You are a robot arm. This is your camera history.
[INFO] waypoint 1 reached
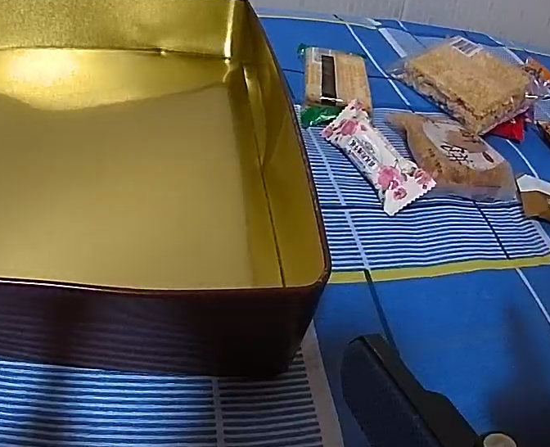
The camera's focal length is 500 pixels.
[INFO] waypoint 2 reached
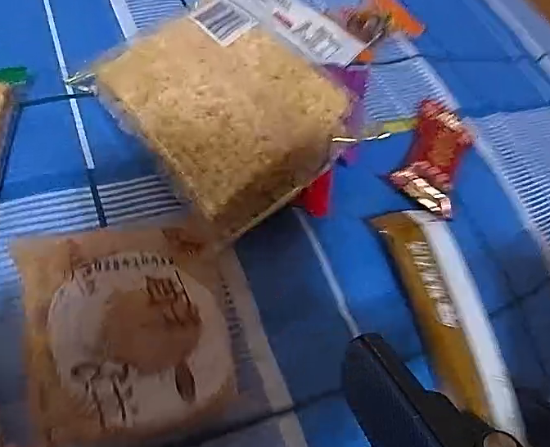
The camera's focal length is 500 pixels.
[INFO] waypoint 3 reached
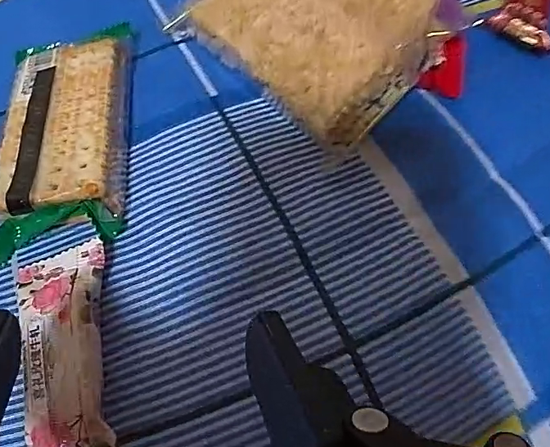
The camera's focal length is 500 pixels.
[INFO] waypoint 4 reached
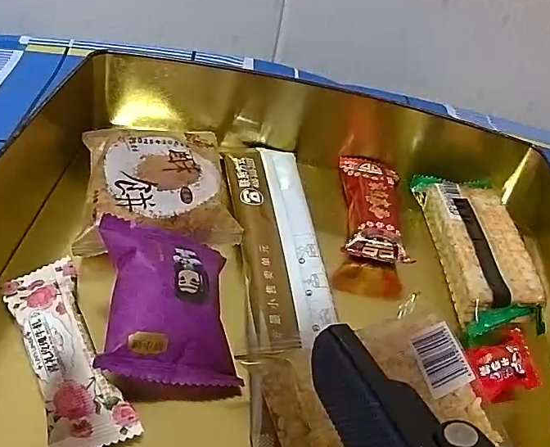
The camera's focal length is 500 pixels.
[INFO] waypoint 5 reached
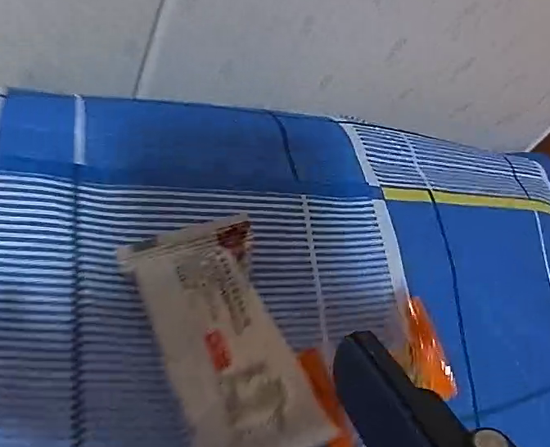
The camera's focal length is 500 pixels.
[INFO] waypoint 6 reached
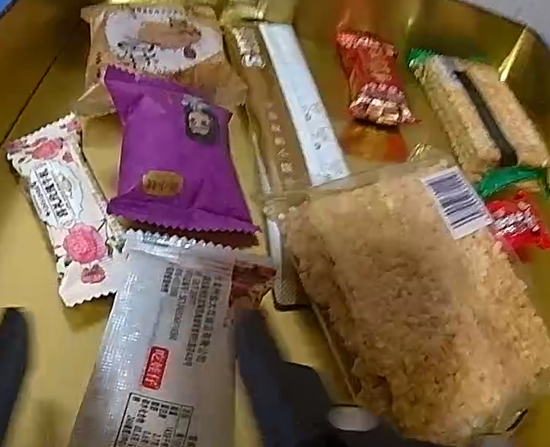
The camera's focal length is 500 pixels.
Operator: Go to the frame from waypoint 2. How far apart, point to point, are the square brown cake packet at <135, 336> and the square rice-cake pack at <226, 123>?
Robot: 8.6 centimetres
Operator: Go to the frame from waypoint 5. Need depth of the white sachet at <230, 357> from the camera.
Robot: 16.4 centimetres
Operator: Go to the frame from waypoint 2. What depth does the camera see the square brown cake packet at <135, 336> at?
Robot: 14.2 centimetres
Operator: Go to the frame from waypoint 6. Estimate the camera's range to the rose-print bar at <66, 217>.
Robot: 15.8 centimetres
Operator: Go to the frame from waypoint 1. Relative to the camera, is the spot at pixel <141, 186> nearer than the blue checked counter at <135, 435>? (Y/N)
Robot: N
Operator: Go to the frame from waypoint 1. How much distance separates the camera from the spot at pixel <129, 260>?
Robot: 21.5 centimetres
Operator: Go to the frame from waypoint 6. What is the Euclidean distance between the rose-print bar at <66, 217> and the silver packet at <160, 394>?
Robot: 6.9 centimetres
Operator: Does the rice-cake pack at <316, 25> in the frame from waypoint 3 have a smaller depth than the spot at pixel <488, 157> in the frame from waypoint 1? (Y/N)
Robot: Y
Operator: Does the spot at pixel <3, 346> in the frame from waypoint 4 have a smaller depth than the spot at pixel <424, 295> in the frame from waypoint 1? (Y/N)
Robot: Y
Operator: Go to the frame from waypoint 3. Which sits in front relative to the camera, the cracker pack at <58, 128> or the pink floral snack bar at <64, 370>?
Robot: the pink floral snack bar
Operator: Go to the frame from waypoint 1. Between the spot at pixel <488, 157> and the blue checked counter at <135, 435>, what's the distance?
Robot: 24.8 centimetres
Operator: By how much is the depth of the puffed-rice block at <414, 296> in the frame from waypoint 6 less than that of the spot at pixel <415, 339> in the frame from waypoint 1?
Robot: 5.8 centimetres
